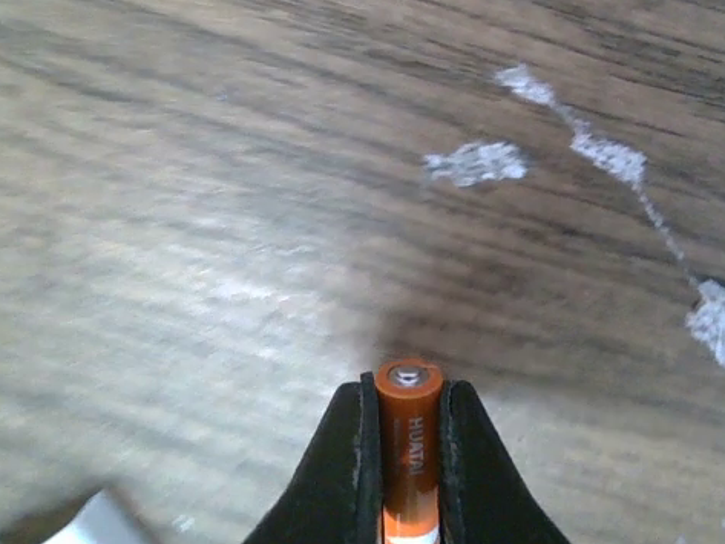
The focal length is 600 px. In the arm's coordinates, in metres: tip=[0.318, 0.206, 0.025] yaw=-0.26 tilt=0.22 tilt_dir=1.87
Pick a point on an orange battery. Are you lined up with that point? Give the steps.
Orange battery: at (408, 385)
Going straight down, the gripper lands at: (434, 418)
Offset right in the image ≈ -0.003 m
Offset up in the image ≈ 0.011 m
Image right, in the arm's axes = (cos(yaw), sin(yaw)) = (cos(-0.26), sin(-0.26)) = (0.966, -0.257)
Image up, in the arm's axes = (-sin(yaw), cos(yaw)) = (0.257, 0.966)
Move = offset right × image right + offset up × image up = -0.003 × (0.966, -0.257) + 0.011 × (0.257, 0.966) = (0.000, 0.011) m
Goal = tip + move = (0.318, 0.206) + (0.000, 0.011) = (0.318, 0.217) m
Distance to move = √(0.000² + 0.011²) = 0.011 m
Lined up (within 0.02 m)? 0.011 < 0.02, so yes
